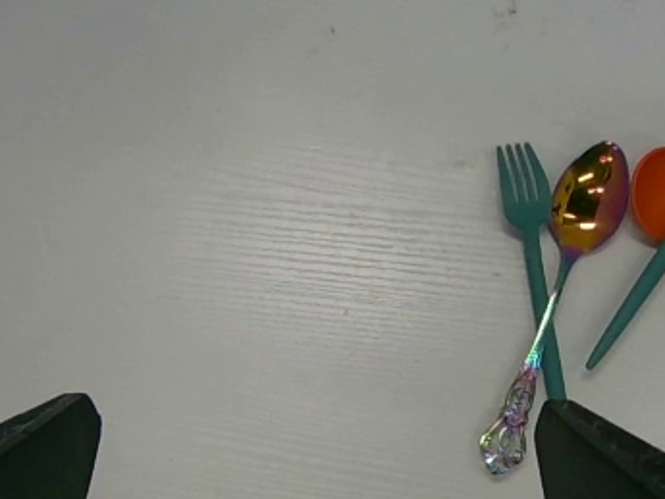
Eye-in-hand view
Operator: Which is more close to camera, the spot at <133, 471> or the spot at <579, 478>?
Robot: the spot at <579, 478>
Operator: distance from camera to the spot at <398, 43> in cm? No need to be exact. Don't use digits.
Robot: forty centimetres
Operator: What's the distance from my viewpoint to the spot at <81, 347> in cm? No need to be exact. Don't use digits.
Robot: thirty-seven centimetres
Operator: Depth estimate for the spot at <249, 137>, please. Give it in cm. No need to be exact. Don't use digits.
Robot: thirty-nine centimetres
